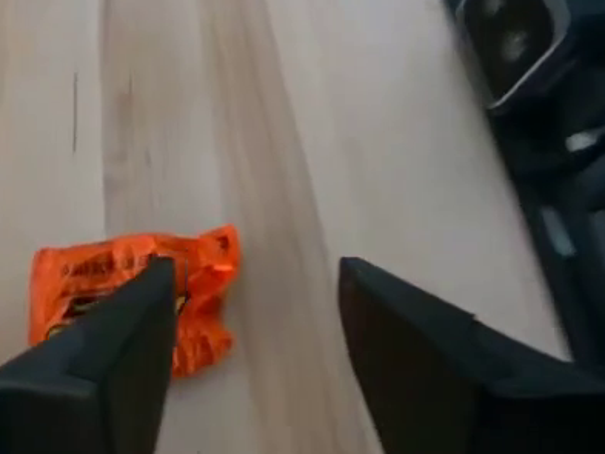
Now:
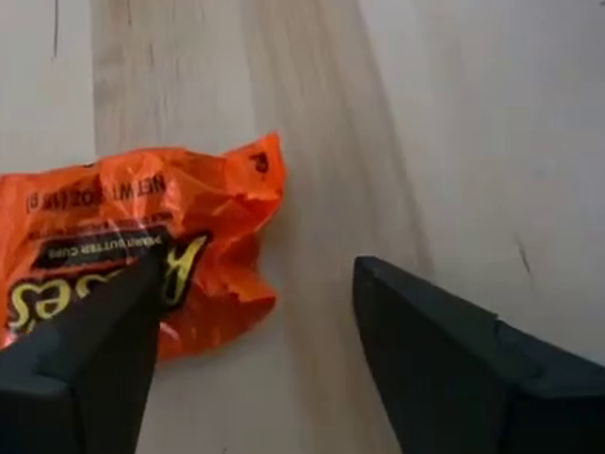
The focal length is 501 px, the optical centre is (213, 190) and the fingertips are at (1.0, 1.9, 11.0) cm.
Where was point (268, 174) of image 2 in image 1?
[229, 252]
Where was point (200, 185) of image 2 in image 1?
[183, 260]
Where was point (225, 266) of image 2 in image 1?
[199, 317]
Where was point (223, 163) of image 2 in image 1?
[198, 243]
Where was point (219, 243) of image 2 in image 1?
[194, 301]
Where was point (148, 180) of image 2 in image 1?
[146, 256]
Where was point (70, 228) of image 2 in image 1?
[90, 289]
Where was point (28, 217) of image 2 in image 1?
[62, 281]
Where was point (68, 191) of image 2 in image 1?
[90, 262]
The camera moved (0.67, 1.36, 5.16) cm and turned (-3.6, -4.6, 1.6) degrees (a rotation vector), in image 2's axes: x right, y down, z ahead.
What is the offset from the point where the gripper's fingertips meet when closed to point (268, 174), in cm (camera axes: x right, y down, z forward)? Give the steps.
In image 1: (229, 252)
Lens distortion: small
With the camera's turn undone = (229, 252) rotated by (3.6, 4.6, -1.6) degrees = (271, 219)
Parallax in y = 219 − 174 = 45 px
Pixels from centre = 219 − 190 = 29 px
Depth = (focal length × move down − pixels from centre × move ahead) / parallax = (501 × 1.36 − 29 × 5.16) / 45 = (681.36 − 149.64) / 45 = 531.72 / 45 = 11.8 cm
Right of the camera = (x − centre x) × depth / focal length = (268 − 213) × 11.8 / 501 = 1.3 cm
Down from the camera = (y − centre y) × depth / focal length = (174 − 190) × 11.8 / 501 = -0.4 cm
Offset = (right, down, depth) − fingertips = (1.3, -0.4, 11.8) − (1.0, 1.9, 11.0) = (0.3, -2.3, 0.8) cm
Is that point where the fingertips would close? no
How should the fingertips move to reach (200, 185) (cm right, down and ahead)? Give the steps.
In image 1: (183, 260)
Lens distortion: small
With the camera's turn undone = (183, 260) rotated by (3.6, 4.6, -1.6) degrees = (225, 228)
Parallax in y = 228 − 185 = 43 px
Pixels from centre = 228 − 190 = 38 px
Depth = (focal length × move down − pixels from centre × move ahead) / parallax = (501 × 1.36 − 38 × 5.16) / 43 = (681.36 − 196.08) / 43 = 485.28 / 43 = 11.3 cm
Right of the camera = (x − centre x) × depth / focal length = (200 − 213) × 11.3 / 501 = -0.3 cm
Down from the camera = (y − centre y) × depth / focal length = (185 − 190) × 11.3 / 501 = -0.1 cm
Offset = (right, down, depth) − fingertips = (-0.3, -0.1, 11.3) − (1.0, 1.9, 11.0) = (-1.3, -2.0, 0.3) cm
Is that point where the fingertips would close? maybe
